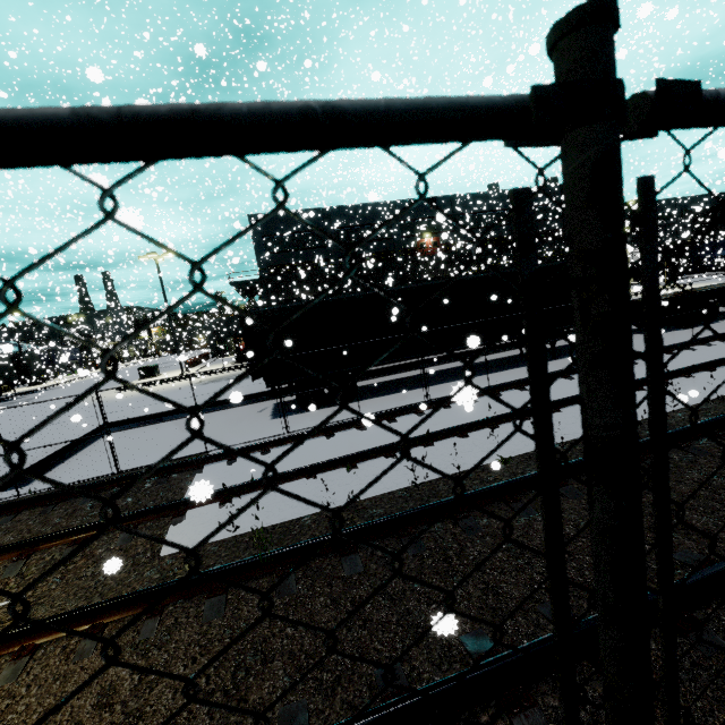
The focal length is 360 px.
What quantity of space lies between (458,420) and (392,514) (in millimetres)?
4173

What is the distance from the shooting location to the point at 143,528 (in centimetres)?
575

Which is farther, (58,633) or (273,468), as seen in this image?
(58,633)

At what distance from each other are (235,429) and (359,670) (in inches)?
413

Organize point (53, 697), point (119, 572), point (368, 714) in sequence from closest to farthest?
1. point (368, 714)
2. point (53, 697)
3. point (119, 572)

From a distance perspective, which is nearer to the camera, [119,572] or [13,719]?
[13,719]

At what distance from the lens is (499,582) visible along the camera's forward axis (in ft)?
11.7

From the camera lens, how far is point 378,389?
49.6 feet

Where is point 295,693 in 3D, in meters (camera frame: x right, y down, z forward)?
(-0.52, 2.57, 2.81)

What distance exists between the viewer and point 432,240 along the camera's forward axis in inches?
1677

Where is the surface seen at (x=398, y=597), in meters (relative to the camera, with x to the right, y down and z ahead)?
(0.35, 2.32, 3.58)

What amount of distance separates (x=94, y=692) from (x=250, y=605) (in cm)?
135

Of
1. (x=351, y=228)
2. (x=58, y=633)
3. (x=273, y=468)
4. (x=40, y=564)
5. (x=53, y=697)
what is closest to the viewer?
(x=273, y=468)

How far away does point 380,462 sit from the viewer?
6684 millimetres

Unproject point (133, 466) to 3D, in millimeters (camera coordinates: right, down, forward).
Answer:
(-5933, 2681, 9375)

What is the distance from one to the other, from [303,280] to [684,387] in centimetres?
3726

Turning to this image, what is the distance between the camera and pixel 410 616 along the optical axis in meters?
3.34

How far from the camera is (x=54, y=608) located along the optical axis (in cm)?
426

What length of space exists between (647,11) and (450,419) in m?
7.22

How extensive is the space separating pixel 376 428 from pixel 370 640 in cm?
556

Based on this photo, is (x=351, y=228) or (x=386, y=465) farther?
(x=351, y=228)

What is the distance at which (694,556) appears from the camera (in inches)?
136

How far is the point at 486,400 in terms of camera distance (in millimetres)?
9516
